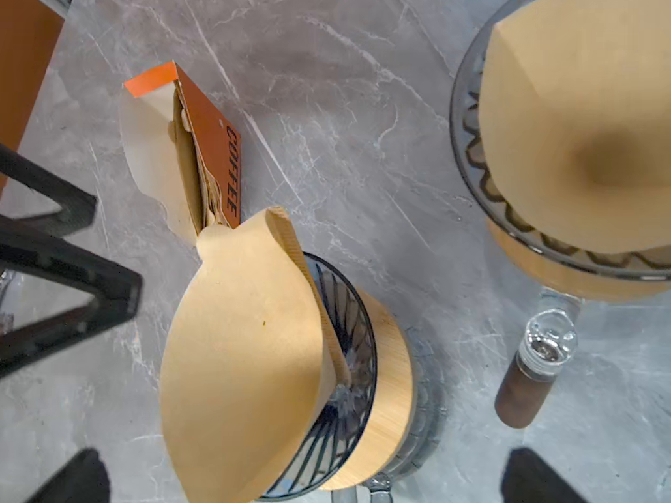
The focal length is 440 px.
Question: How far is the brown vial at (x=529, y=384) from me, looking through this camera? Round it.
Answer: 0.22m.

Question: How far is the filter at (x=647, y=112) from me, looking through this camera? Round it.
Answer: 0.18m.

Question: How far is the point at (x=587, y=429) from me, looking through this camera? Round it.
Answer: 0.28m.

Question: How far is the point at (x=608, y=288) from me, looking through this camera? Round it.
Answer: 0.19m.

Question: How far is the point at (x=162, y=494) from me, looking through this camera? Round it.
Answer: 0.39m.

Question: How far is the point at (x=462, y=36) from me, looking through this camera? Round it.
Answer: 0.38m.

